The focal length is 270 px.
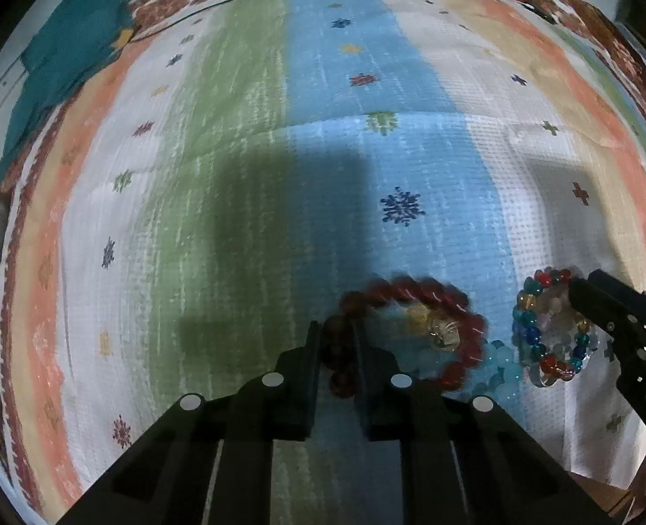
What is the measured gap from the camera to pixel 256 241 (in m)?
0.13

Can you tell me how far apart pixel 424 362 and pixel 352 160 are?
4.36 inches

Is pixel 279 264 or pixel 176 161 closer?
pixel 279 264

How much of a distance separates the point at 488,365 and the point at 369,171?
119 mm

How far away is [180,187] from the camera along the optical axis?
0.14 metres

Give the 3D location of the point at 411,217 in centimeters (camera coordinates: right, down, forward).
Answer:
(4.5, -2.3, 12.8)

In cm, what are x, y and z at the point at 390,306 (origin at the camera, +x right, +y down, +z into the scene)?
(3.1, 2.0, 11.8)

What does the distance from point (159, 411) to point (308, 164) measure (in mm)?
160

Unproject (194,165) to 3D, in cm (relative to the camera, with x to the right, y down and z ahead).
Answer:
(-8.3, -6.2, 15.0)

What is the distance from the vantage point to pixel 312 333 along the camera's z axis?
0.348 ft

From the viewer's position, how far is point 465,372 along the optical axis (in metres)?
0.11

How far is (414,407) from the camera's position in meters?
0.06

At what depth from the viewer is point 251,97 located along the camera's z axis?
164mm

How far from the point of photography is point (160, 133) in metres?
0.16

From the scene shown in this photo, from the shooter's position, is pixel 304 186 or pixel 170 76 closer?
pixel 304 186

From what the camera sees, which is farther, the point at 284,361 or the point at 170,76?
the point at 170,76

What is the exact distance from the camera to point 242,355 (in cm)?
11.5

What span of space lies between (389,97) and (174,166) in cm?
15.1

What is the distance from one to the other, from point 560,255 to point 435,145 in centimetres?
10.2

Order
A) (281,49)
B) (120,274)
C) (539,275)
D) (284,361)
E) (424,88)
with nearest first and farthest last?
(284,361) → (539,275) → (120,274) → (424,88) → (281,49)

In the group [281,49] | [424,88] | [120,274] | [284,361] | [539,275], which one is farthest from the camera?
[281,49]

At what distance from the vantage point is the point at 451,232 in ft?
0.41

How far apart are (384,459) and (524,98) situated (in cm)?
27.3
